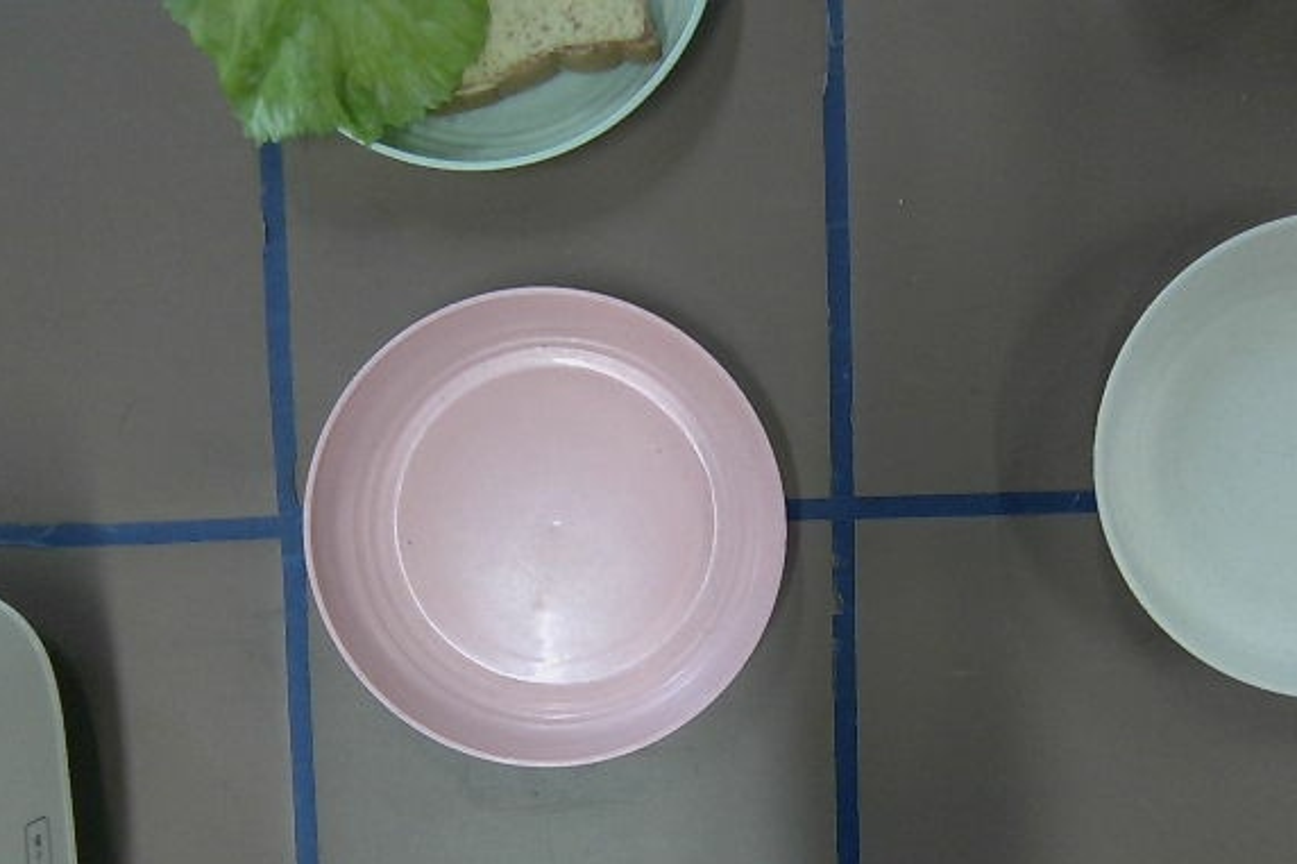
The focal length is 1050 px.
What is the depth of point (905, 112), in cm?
45.2
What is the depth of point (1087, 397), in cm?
45.9
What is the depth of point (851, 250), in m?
0.46
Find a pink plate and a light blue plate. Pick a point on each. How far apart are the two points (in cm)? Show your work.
Pink plate: pixel (547, 522), depth ≈ 46.4 cm
Light blue plate: pixel (543, 123), depth ≈ 44.5 cm
Gap in the image plane ≈ 16.8 cm
Depth gap = 46.4 - 44.5 = 1.9 cm
Total distance = sqrt(gap in the image plane^2 + depth gap^2) = sqrt(16.8^2 + 1.9^2) = 16.9 cm
